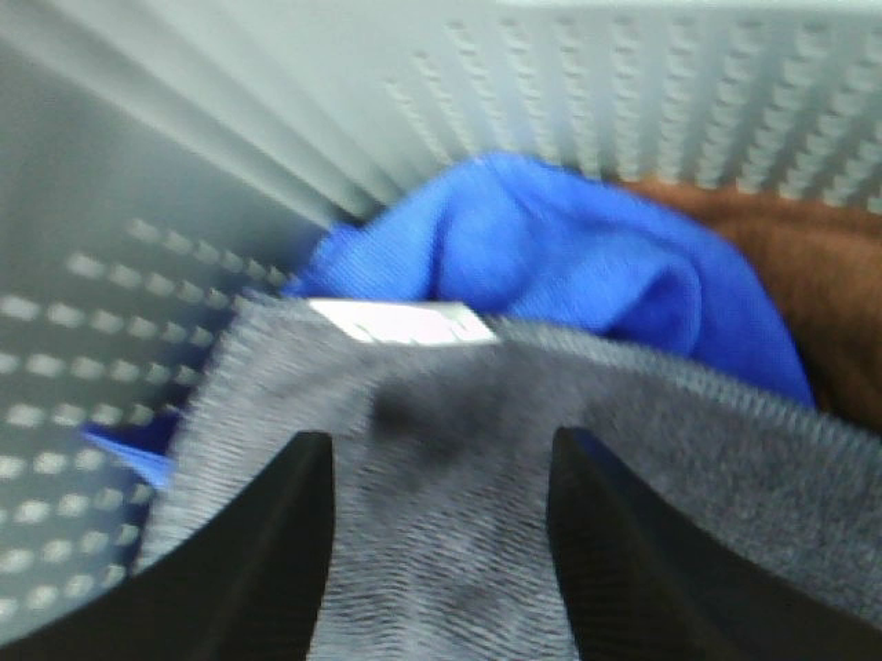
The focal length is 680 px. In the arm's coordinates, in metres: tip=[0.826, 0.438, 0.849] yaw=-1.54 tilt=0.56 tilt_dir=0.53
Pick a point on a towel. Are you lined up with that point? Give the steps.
Towel: at (455, 482)
Where the gripper would land: (472, 462)
Error right in the picture ≈ -0.003 m
Error up in the picture ≈ -0.005 m
Picture right, in the arm's axes = (cos(yaw), sin(yaw)) = (cos(-1.54), sin(-1.54)) = (0.031, -1.000)
Picture up, in the arm's axes = (-sin(yaw), cos(yaw)) = (1.000, 0.031)
Move = error right · picture right + error up · picture up = -0.003 · (0.031, -1.000) + (-0.005) · (1.000, 0.031) = (-0.005, 0.003) m
New position = tip + move = (0.826, 0.438) + (-0.005, 0.003) = (0.821, 0.441) m
Length of the move = √((-0.005)² + 0.003²) = 0.006 m
Lined up (within 0.02 m)? 0.006 < 0.02, so yes
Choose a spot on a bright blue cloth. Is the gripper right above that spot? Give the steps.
Bright blue cloth: at (578, 262)
Where the gripper would land: (472, 462)
Error right in the picture ≈ 0.022 m
Error up in the picture ≈ 0.045 m
Picture right, in the arm's axes = (cos(yaw), sin(yaw)) = (cos(-1.54), sin(-1.54)) = (0.031, -1.000)
Picture up, in the arm's axes = (-sin(yaw), cos(yaw)) = (1.000, 0.031)
Move = error right · picture right + error up · picture up = 0.022 · (0.031, -1.000) + 0.045 · (1.000, 0.031) = (0.046, -0.021) m
New position = tip + move = (0.826, 0.438) + (0.046, -0.021) = (0.872, 0.417) m
Length of the move = √(0.046² + (-0.021)²) = 0.051 m
Lined up (within 0.02 m)? 0.051 ≥ 0.02, so no
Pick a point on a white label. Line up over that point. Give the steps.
White label: at (401, 322)
Where the gripper would land: (472, 462)
Error right in the picture ≈ -0.015 m
Error up in the picture ≈ 0.029 m
Picture right, in the arm's axes = (cos(yaw), sin(yaw)) = (cos(-1.54), sin(-1.54)) = (0.031, -1.000)
Picture up, in the arm's axes = (-sin(yaw), cos(yaw)) = (1.000, 0.031)
Move = error right · picture right + error up · picture up = -0.015 · (0.031, -1.000) + 0.029 · (1.000, 0.031) = (0.029, 0.016) m
New position = tip + move = (0.826, 0.438) + (0.029, 0.016) = (0.855, 0.454) m
Length of the move = √(0.029² + 0.016²) = 0.033 m
Lined up already (within 0.02 m)? 0.033 ≥ 0.02, so no
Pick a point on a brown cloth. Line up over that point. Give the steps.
Brown cloth: at (798, 262)
Where the gripper would land: (472, 462)
Error right in the picture ≈ 0.074 m
Error up in the picture ≈ 0.048 m
Picture right, in the arm's axes = (cos(yaw), sin(yaw)) = (cos(-1.54), sin(-1.54)) = (0.031, -1.000)
Picture up, in the arm's axes = (-sin(yaw), cos(yaw)) = (1.000, 0.031)
Move = error right · picture right + error up · picture up = 0.074 · (0.031, -1.000) + 0.048 · (1.000, 0.031) = (0.050, -0.073) m
New position = tip + move = (0.826, 0.438) + (0.050, -0.073) = (0.876, 0.365) m
Length of the move = √(0.050² + (-0.073)²) = 0.088 m
Lined up already (within 0.02 m)? 0.088 ≥ 0.02, so no
